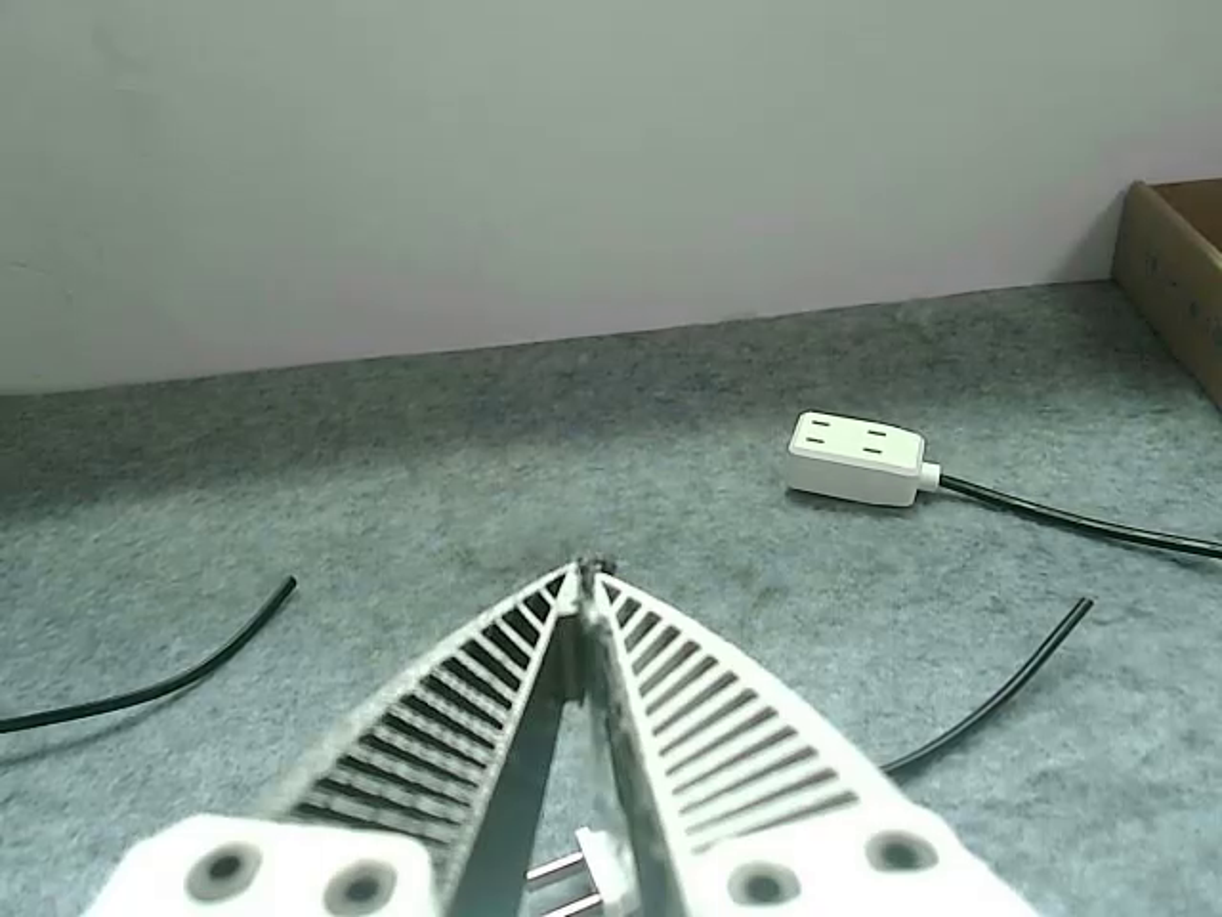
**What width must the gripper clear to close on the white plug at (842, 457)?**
~32 millimetres

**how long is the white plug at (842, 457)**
~56 millimetres

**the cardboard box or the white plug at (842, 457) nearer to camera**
The white plug

